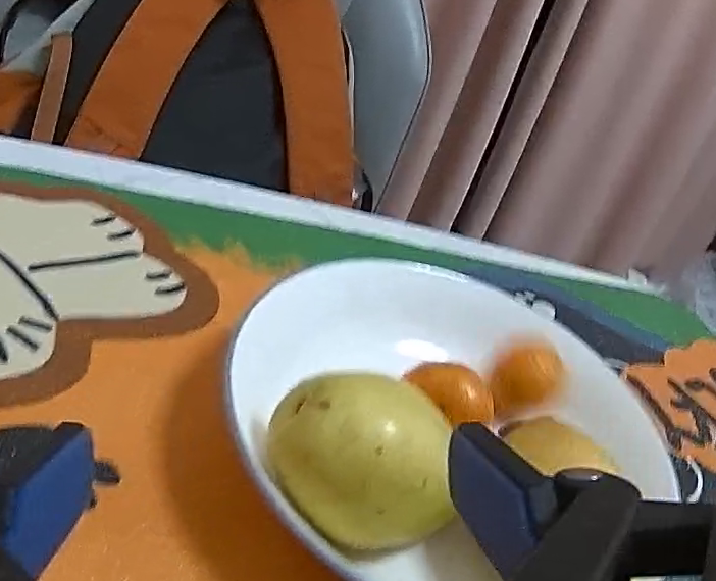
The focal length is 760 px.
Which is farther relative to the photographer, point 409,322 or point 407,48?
point 407,48

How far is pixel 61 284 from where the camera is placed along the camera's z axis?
0.345 metres

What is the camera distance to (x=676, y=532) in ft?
0.299

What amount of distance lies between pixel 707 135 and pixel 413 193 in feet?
2.680

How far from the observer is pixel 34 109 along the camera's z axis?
0.621m

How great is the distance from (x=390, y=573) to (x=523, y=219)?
1.652 m

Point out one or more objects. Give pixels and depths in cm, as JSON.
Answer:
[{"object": "white plate", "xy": [344, 311], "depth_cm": 35.6}, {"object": "orange-black backpack", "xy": [181, 66], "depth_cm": 65.7}]

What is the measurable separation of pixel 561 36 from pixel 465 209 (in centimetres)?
48.1

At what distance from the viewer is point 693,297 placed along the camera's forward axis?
1.967 meters

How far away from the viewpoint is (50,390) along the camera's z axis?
29.2 centimetres

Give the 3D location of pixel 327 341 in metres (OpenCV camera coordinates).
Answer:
(-0.013, 0.023, 0.344)

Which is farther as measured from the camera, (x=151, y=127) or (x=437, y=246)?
(x=151, y=127)

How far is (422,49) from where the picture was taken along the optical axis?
766 mm

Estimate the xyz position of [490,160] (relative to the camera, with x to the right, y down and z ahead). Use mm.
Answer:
(311, -300, 1739)

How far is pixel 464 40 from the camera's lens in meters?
1.533

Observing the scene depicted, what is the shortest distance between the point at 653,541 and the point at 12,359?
277 mm

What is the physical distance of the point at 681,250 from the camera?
2.062 meters

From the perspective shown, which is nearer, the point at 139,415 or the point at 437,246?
the point at 139,415
